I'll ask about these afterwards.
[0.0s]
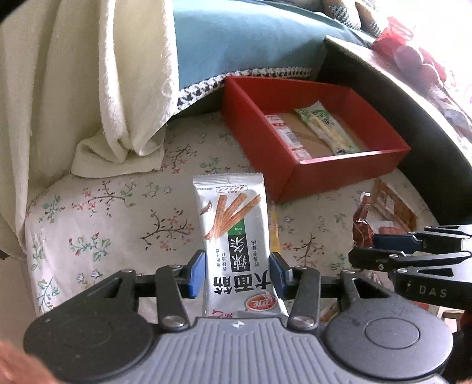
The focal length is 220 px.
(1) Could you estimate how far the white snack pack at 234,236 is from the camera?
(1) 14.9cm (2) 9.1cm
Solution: 1
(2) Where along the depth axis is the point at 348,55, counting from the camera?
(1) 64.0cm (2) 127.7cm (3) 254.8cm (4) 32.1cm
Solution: 4
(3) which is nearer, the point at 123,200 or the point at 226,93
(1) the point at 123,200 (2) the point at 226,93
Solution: 1
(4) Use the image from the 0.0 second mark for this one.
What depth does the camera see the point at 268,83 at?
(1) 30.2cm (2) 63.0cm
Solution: 1
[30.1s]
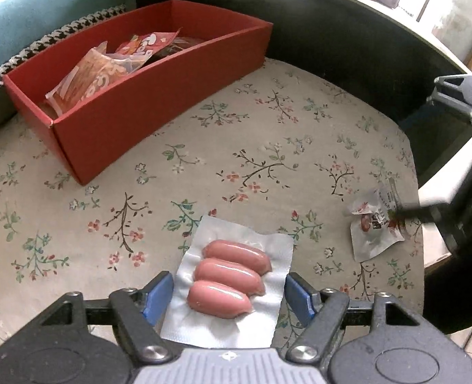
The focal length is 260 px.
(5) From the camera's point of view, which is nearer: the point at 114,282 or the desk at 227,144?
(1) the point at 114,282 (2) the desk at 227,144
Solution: 1
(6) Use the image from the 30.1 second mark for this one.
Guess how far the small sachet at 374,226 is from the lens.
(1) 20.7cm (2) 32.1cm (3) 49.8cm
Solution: 1
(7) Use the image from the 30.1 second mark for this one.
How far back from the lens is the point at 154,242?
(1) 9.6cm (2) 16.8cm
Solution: 2
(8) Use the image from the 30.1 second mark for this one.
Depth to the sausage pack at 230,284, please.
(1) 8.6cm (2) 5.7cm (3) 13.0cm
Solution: 3
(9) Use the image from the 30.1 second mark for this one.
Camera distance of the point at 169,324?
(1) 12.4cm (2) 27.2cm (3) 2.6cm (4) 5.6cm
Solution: 1
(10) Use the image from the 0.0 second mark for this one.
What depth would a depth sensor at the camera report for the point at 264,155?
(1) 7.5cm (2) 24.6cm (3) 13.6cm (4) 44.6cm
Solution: 2
